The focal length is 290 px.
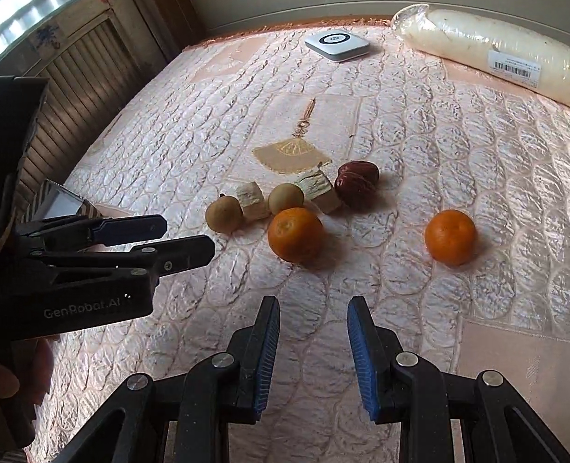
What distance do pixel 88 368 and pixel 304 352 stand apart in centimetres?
19.7

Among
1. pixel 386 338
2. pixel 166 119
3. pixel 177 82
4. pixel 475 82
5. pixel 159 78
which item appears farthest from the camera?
pixel 159 78

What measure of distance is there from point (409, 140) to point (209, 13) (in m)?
0.75

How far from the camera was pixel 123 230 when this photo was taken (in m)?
0.18

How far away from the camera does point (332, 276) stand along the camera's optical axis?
0.568 feet

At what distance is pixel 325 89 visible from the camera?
0.930 ft

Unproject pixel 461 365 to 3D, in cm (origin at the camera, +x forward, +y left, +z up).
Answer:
(12.0, -9.3, -7.2)

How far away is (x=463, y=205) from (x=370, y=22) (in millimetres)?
391

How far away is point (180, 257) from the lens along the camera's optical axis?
14.7 cm

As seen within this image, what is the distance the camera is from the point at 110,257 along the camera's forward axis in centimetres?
11.5

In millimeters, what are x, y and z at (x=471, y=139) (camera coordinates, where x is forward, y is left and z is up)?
(194, -155, 79)

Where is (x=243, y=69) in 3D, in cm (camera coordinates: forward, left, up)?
(37.0, 6.5, 23.6)

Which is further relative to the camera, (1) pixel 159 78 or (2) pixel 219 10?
(2) pixel 219 10

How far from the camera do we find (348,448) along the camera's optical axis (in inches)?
4.55

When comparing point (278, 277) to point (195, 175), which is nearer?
point (278, 277)

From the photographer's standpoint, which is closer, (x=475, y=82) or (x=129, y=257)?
(x=129, y=257)

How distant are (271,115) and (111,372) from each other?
0.28 metres

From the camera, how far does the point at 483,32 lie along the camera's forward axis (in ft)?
0.62

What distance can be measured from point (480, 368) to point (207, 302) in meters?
0.18

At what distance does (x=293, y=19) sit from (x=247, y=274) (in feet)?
2.26

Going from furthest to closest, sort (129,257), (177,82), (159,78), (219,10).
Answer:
(219,10) > (159,78) > (177,82) > (129,257)

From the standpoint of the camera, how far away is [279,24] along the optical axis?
1.546ft

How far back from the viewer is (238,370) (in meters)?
0.08
